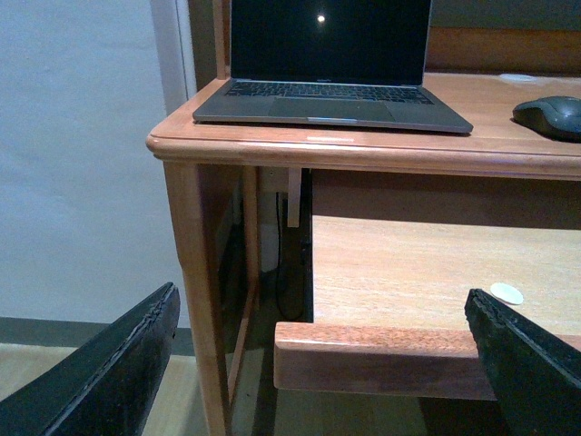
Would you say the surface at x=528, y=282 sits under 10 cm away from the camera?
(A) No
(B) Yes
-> (A) No
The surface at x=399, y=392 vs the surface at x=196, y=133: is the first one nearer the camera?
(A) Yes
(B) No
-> (A) Yes
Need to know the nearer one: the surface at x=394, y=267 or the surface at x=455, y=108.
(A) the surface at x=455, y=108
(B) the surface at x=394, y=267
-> (B) the surface at x=394, y=267
